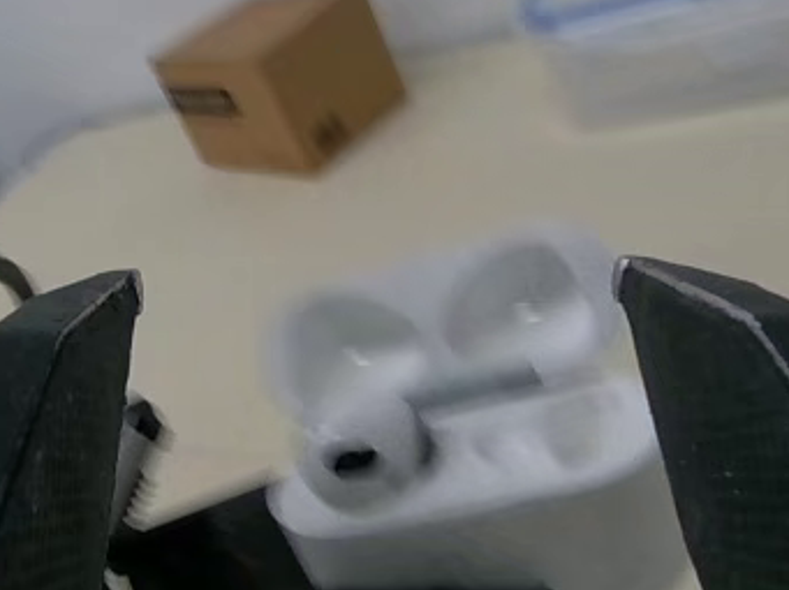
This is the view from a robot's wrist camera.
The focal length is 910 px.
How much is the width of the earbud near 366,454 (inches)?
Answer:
I'd estimate 0.8 inches.
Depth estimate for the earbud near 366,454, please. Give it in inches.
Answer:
Maybe 5.4 inches.
